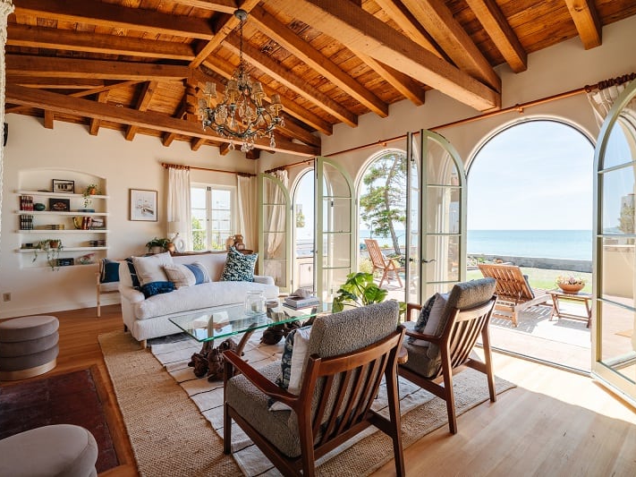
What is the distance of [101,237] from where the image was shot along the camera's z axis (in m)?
5.15

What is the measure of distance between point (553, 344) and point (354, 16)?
3.61 metres

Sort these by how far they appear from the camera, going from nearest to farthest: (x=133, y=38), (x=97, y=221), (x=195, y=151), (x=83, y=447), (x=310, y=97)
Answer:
(x=83, y=447)
(x=133, y=38)
(x=310, y=97)
(x=97, y=221)
(x=195, y=151)

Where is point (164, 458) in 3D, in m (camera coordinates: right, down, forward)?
(-0.82, 1.17, 1.71)

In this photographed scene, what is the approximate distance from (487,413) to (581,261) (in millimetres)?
11252

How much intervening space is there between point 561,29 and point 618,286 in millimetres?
2175

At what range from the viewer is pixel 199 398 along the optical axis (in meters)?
2.32

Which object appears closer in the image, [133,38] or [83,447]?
[83,447]

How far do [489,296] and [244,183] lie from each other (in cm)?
527

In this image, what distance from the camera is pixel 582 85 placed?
2.84 meters

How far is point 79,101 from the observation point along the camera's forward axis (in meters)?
3.58

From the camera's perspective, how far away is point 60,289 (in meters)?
4.75

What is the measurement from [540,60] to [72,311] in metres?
6.47

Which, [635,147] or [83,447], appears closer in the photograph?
[83,447]

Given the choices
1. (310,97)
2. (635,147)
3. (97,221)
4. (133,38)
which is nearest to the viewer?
(635,147)

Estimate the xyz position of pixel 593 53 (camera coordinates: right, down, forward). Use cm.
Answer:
(229, -154, 278)

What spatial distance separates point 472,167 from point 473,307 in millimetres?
2205

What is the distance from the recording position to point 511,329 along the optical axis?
3978 mm

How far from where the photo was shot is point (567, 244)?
1686 centimetres

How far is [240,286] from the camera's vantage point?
4116mm

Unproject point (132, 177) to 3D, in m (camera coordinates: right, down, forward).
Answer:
(-3.08, -1.01, 5.35)

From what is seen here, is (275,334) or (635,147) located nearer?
(635,147)

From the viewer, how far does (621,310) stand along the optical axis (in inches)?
97.9
